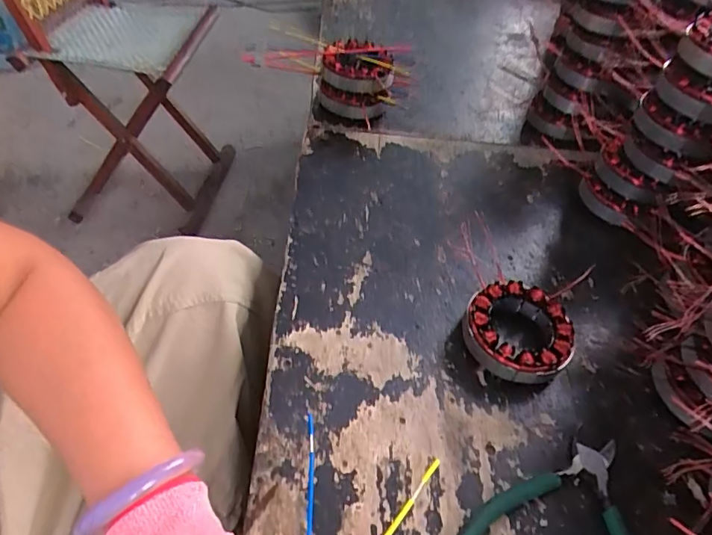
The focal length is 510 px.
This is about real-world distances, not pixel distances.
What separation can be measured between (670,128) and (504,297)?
0.731ft

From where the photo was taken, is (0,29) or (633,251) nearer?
(633,251)

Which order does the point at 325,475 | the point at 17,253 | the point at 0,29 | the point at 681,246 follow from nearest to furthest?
the point at 17,253 < the point at 325,475 < the point at 681,246 < the point at 0,29

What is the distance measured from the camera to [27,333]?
0.288 m

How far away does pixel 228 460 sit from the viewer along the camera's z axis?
16.68 inches

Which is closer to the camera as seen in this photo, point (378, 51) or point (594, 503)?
point (594, 503)

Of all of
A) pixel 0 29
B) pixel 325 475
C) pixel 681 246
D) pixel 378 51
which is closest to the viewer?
pixel 325 475

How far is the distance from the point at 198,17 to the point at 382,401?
1.201 metres

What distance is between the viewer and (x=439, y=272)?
1.580ft

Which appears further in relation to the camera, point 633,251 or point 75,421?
point 633,251

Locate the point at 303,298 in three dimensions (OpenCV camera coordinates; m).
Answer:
(-0.045, 0.027, 0.436)

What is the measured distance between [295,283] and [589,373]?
262mm

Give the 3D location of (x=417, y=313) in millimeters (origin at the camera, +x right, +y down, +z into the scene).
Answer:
(54, 40, 444)

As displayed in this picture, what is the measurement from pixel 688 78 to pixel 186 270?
471 millimetres

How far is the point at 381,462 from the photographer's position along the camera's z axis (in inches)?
13.77

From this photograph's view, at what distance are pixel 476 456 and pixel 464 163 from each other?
13.70 inches

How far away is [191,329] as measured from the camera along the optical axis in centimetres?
43.0

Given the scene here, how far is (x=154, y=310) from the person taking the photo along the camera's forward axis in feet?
1.384

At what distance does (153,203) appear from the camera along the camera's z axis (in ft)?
4.577

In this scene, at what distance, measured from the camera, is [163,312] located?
1.386 feet

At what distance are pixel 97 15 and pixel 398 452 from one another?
127.5 cm

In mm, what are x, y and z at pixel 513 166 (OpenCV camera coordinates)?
(184, -118, 590)

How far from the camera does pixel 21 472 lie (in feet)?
1.203
